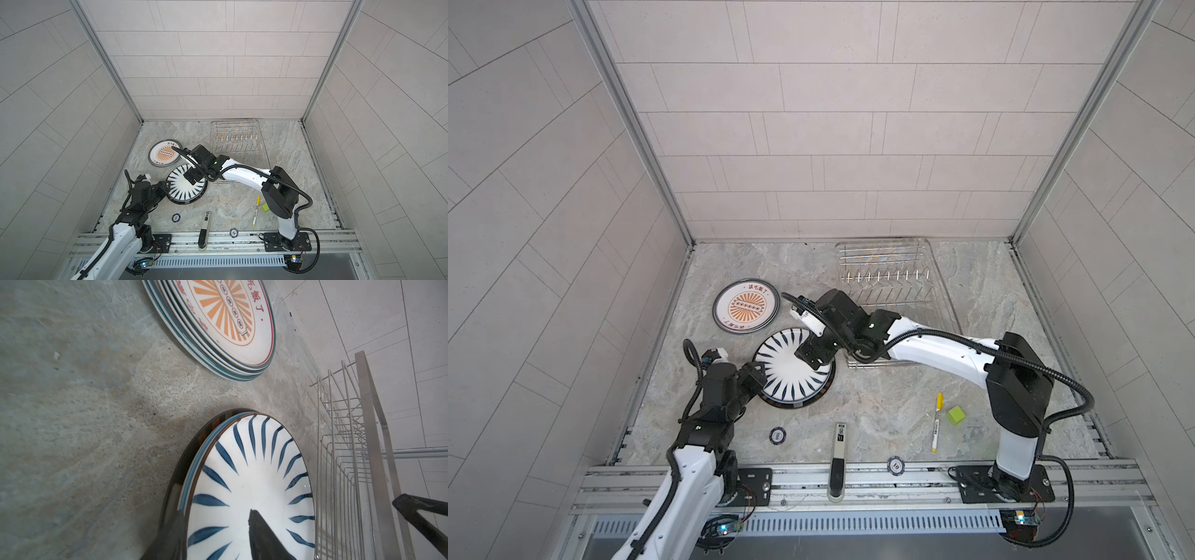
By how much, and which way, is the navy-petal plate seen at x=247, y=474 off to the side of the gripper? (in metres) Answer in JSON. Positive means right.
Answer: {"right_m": 0.035}
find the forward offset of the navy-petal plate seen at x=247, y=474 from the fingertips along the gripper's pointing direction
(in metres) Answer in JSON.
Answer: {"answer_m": 0.069}
